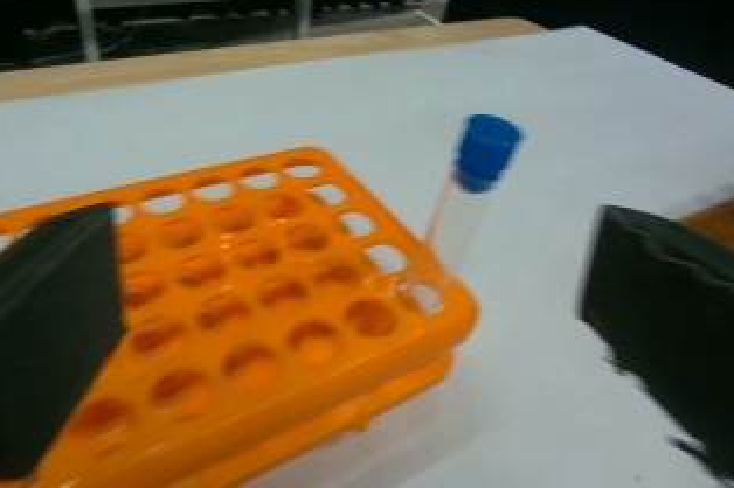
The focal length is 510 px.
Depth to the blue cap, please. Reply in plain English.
Seen from the camera, the blue cap lies at a depth of 14.0 cm.
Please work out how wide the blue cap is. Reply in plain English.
The physical width of the blue cap comes out to 1.4 cm.
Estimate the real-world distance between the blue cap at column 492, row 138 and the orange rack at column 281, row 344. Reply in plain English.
The distance from the blue cap at column 492, row 138 to the orange rack at column 281, row 344 is 9.0 cm.
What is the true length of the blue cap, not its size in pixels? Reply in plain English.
The estimated length of the blue cap is 2.1 cm.
